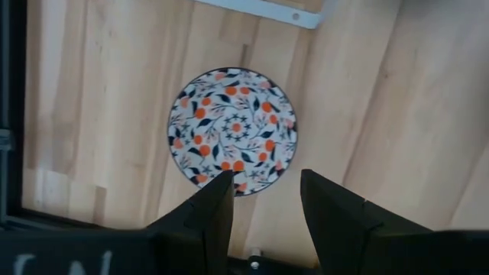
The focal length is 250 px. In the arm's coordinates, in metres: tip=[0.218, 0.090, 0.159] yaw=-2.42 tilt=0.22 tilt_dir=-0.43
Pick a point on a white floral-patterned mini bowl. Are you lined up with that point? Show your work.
White floral-patterned mini bowl: pixel (233, 123)
Going straight down, the gripper lands at: (270, 136)
Offset right in the picture ≈ -0.041 m
Offset up in the picture ≈ 0.013 m
Picture right, in the arm's axes = (cos(yaw), sin(yaw)) = (cos(-2.42), sin(-2.42)) = (-0.751, -0.661)
Picture up, in the arm's axes = (-sin(yaw), cos(yaw)) = (0.661, -0.751)
Move = offset right × picture right + offset up × picture up = -0.041 × (-0.751, -0.661) + 0.013 × (0.661, -0.751) = (0.039, 0.017) m
New position = tip + move = (0.218, 0.090) + (0.039, 0.017) = (0.257, 0.107) m
Distance to move = √(0.039² + 0.017²) = 0.043 m
Lined up (within 0.02 m)? 0.043 ≥ 0.02, so no
